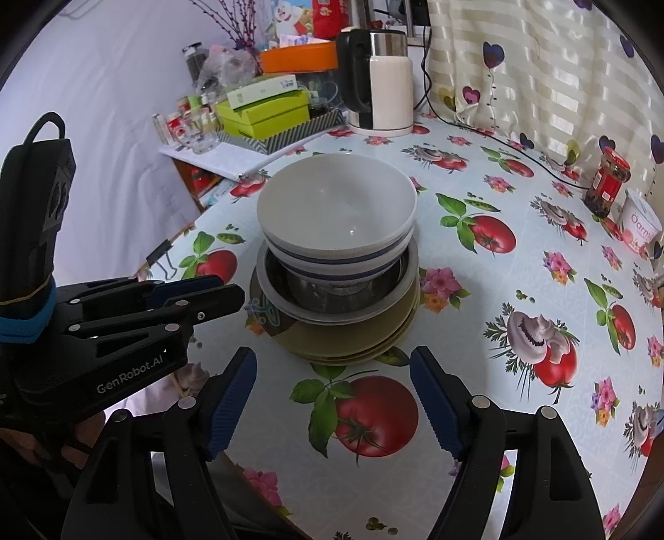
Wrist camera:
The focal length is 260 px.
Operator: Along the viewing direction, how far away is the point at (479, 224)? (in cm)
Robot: roughly 28 cm
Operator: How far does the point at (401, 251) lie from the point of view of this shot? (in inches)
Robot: roughly 6 in
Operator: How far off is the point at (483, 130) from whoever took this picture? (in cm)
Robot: roughly 47 cm
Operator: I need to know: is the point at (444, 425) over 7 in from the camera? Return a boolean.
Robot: false
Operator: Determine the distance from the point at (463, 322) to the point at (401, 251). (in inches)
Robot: roughly 4 in
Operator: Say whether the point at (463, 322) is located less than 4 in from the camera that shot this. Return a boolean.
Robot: false
